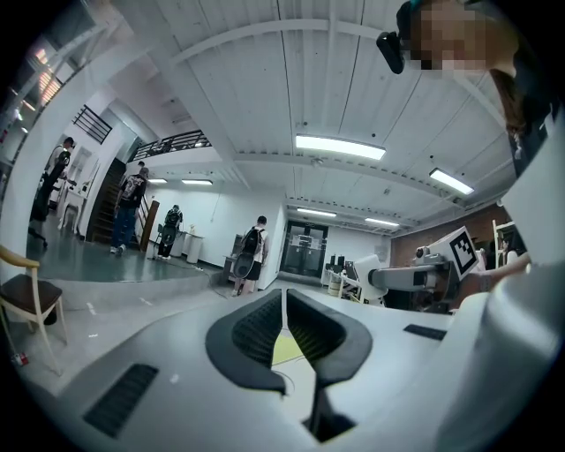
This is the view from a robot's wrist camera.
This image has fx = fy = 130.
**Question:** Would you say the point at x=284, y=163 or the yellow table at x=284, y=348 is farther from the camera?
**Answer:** The point at x=284, y=163

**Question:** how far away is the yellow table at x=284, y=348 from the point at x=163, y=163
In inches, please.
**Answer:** 191.8in

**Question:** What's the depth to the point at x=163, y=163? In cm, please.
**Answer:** 292.3cm

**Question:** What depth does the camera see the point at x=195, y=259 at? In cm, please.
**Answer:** 310.3cm

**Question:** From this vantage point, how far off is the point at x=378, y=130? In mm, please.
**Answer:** 1432mm

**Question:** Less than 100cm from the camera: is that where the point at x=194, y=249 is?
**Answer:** No

